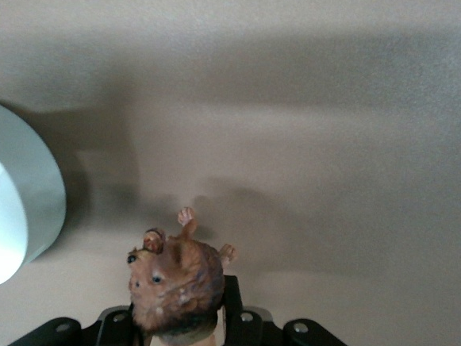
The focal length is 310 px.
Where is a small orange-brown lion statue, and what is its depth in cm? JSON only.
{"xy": [174, 286], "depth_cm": 10.4}
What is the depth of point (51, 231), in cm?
19.2
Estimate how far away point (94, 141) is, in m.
0.182
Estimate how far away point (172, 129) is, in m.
0.172
